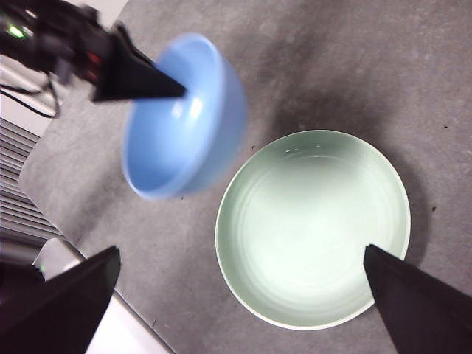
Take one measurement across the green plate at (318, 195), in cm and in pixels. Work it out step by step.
Real span ≈ 19.7 cm
Edges: (254, 314), (368, 143)
Apparent span = sqrt((368 - 254)^2 + (314 - 143)^2) = 206 px
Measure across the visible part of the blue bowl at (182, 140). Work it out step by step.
Real span ≈ 13.7 cm
Edges: (147, 198), (223, 58)
Apparent span = sqrt((223 - 147)^2 + (198 - 58)^2) = 159 px
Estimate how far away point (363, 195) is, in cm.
33.2
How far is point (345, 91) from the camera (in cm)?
39.1
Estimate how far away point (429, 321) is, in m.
0.086
